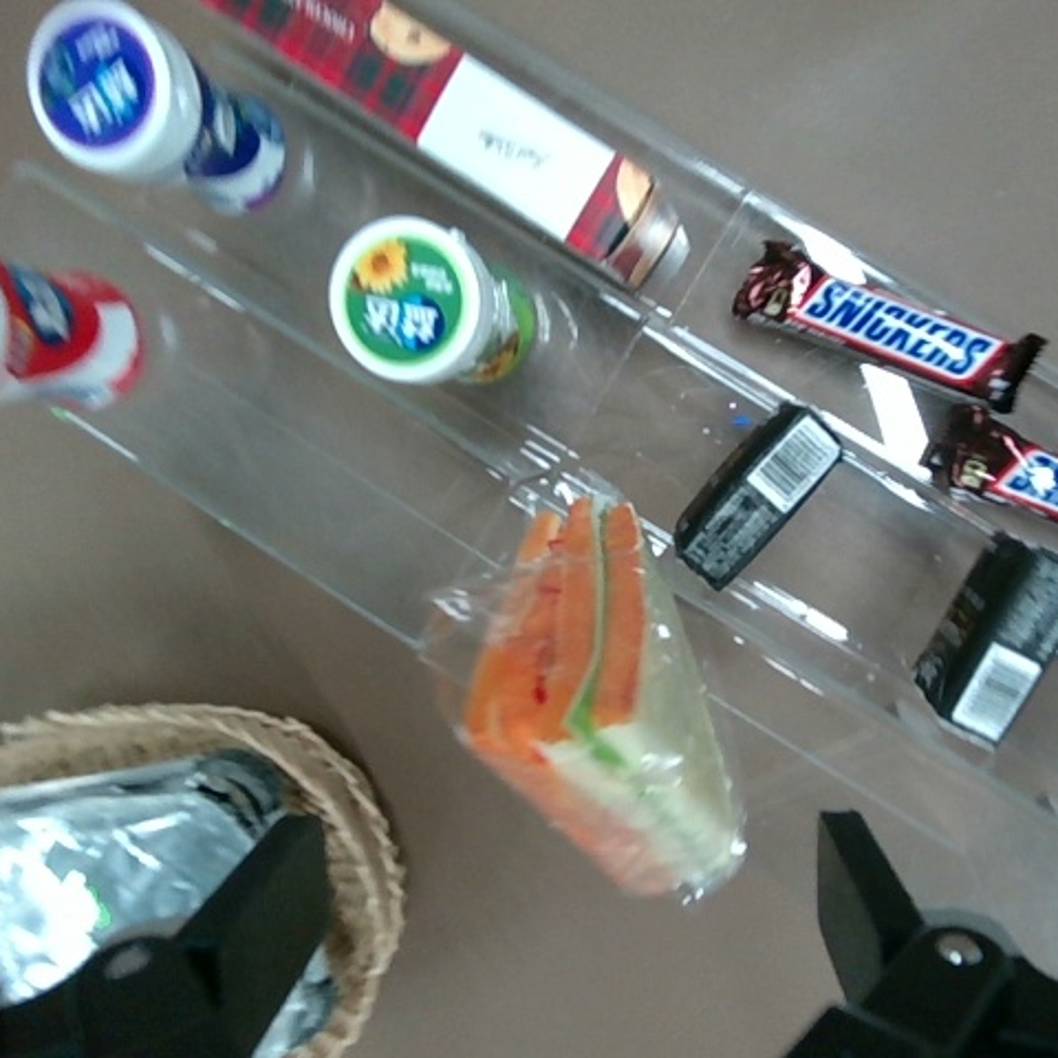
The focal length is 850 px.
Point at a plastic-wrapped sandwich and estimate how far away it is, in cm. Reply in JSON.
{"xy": [587, 699], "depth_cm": 21.2}
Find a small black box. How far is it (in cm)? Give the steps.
Pixel: (1017, 605)
Endpoints: (947, 717), (1051, 551)
Size in pixels = √((1051 - 947)² + (717 - 551)²) = 196 px
Real size ≈ 7.1 cm
Distance from the camera = focal length · real size / size in pixels = 850 · 7.1 / 196 = 30.8 cm
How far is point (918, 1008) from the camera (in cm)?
8.6
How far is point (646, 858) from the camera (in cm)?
27.8
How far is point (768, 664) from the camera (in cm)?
46.2
